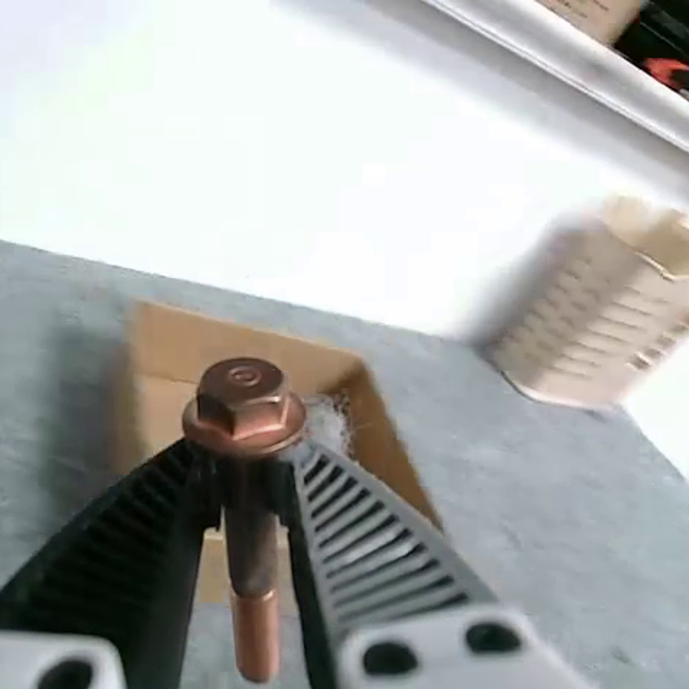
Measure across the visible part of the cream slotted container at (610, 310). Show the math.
True size ≈ 14.7 cm
Edges: (553, 247), (661, 362)
Apparent size = √((661 − 553)² + (362 − 247)²) = 158 px
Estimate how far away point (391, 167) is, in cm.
48.0
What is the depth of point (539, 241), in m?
0.574
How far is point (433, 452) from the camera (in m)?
0.470
